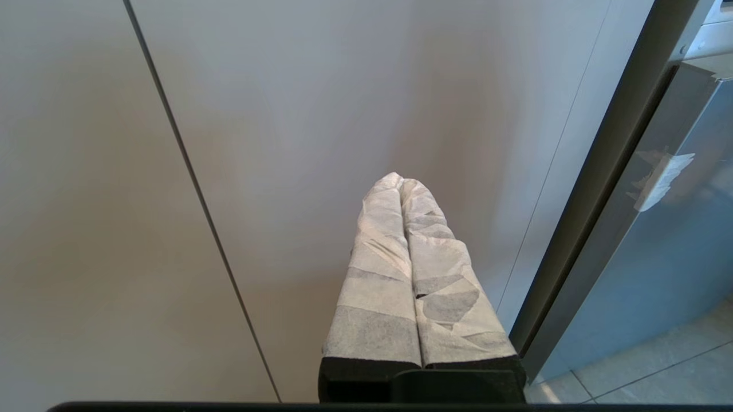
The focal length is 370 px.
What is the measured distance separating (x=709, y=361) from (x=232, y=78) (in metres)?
1.265

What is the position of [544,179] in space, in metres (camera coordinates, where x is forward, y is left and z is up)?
(0.535, -0.258, 0.044)

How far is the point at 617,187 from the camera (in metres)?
0.547

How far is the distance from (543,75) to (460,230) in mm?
226

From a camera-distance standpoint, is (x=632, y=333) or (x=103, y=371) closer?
(x=103, y=371)

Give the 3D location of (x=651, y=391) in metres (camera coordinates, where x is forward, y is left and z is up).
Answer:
(0.885, -0.688, -0.436)

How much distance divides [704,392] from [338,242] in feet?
3.355

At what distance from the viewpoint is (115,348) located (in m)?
0.431

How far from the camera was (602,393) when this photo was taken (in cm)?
88.9

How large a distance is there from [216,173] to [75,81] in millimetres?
121

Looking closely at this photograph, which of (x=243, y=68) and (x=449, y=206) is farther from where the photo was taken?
(x=449, y=206)

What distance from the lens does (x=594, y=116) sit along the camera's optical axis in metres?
0.494

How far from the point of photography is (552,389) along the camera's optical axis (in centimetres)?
90.5

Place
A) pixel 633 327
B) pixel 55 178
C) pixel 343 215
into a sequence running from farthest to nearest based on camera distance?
pixel 633 327, pixel 343 215, pixel 55 178

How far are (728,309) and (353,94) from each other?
50.31 inches

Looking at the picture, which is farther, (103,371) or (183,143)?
(103,371)

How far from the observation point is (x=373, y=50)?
32.9cm

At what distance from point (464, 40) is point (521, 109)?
0.127 metres

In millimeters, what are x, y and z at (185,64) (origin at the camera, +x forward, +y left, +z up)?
(283, 135, 110)

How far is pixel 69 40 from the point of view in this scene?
24.9cm

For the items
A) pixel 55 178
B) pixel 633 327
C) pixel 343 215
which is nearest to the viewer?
pixel 55 178

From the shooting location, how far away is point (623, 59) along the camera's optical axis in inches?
17.61

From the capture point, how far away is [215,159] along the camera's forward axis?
337 millimetres
